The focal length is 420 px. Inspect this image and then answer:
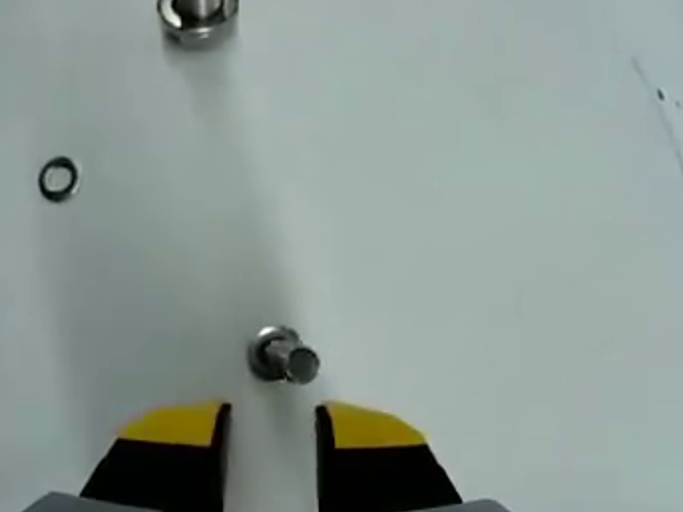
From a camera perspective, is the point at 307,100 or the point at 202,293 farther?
the point at 307,100

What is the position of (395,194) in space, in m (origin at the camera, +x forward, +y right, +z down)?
(0.175, 0.023, -0.025)

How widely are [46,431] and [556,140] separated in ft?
0.912

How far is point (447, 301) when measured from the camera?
0.567ft

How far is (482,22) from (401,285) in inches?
6.46

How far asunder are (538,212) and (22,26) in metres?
0.276

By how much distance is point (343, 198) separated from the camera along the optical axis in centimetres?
16.9

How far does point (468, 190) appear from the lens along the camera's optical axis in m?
0.185

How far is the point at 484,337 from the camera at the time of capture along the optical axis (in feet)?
0.574

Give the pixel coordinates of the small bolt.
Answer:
(283, 355)

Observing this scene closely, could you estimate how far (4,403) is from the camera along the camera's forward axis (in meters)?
0.119

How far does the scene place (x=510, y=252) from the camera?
0.610 feet

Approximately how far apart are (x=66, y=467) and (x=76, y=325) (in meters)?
0.058

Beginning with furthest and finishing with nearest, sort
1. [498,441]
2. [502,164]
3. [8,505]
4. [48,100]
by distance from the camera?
[502,164]
[498,441]
[48,100]
[8,505]

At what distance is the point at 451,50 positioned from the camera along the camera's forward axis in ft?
0.656

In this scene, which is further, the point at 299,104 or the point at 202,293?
the point at 299,104

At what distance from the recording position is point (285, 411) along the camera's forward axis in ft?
0.487

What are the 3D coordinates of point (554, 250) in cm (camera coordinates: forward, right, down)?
(19.4, 10.8, -0.1)
